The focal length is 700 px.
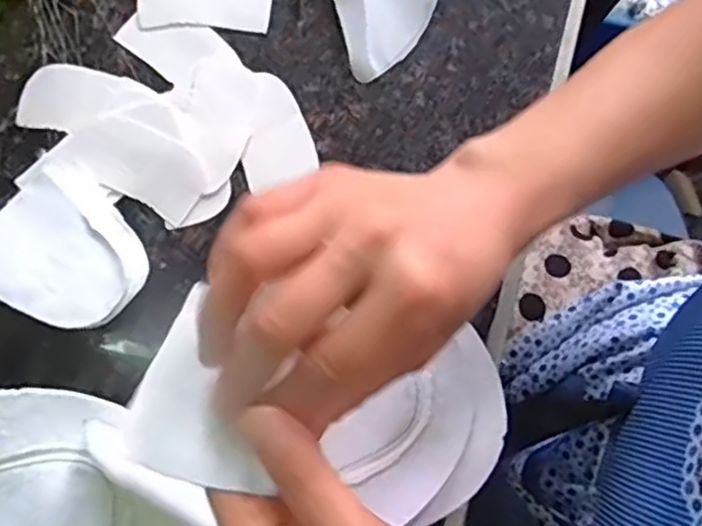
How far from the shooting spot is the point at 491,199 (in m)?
0.291

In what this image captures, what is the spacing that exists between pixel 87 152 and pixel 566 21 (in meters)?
0.319

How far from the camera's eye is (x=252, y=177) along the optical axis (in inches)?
16.98

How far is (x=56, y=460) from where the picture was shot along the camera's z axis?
37.4cm

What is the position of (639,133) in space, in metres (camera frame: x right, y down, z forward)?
(0.135, -0.060, 0.317)

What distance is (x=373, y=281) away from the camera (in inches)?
9.42

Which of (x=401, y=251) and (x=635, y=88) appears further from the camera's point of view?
(x=635, y=88)

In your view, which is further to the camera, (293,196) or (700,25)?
(700,25)

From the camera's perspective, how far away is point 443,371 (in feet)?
1.295

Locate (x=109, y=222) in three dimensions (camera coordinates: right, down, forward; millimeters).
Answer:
(-143, -24, 421)

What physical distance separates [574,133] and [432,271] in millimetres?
120

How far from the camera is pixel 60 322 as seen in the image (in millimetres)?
402

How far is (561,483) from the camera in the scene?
0.470 meters

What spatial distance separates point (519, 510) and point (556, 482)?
3.4 centimetres

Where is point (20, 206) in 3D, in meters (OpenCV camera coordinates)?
(-0.191, -0.033, 0.412)

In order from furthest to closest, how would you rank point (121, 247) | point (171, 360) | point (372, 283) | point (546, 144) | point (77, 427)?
point (121, 247) → point (77, 427) → point (546, 144) → point (171, 360) → point (372, 283)

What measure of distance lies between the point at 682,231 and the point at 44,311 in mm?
727

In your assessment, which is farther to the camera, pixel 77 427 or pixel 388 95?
pixel 388 95

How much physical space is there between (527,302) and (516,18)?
0.216 m

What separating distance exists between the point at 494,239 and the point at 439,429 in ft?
0.494

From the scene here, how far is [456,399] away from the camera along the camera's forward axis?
39.2 cm

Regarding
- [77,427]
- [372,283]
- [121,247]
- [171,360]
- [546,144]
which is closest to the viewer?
[372,283]

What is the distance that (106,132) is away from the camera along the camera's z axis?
0.438 meters
